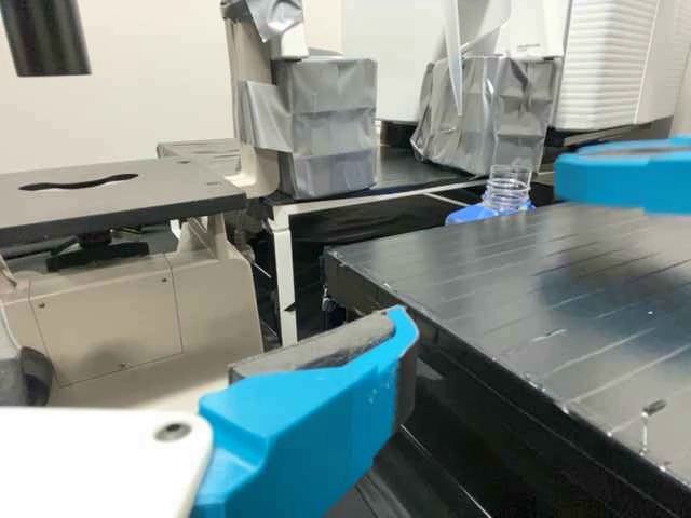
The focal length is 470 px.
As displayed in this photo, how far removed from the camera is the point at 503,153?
0.480 metres

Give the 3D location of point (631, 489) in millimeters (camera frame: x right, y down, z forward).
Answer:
(79, 64, 131)

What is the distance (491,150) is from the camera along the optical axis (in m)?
0.483

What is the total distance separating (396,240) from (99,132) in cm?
79.8

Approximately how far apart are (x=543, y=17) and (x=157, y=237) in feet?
2.058

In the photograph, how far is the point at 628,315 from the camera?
8.06 inches

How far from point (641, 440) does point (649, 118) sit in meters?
0.572

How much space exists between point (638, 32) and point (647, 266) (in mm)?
375

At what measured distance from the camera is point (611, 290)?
0.748 ft

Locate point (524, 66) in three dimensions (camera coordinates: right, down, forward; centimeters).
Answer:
(16.9, -18.4, 45.1)

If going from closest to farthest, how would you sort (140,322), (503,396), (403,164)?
(503,396) < (140,322) < (403,164)

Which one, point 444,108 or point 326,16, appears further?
point 326,16

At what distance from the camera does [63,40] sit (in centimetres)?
30.3

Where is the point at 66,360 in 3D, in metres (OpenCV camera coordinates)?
(-0.198, 0.072, 0.338)

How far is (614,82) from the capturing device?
1.658 ft

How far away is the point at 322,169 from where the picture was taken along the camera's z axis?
0.404m

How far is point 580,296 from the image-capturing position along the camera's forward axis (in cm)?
22.3

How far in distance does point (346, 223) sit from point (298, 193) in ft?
0.618

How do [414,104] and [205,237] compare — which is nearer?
[205,237]

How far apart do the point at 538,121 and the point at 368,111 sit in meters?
0.186

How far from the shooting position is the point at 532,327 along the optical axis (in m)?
0.196

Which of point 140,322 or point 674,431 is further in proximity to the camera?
point 140,322

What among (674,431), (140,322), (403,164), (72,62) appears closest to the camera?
(674,431)
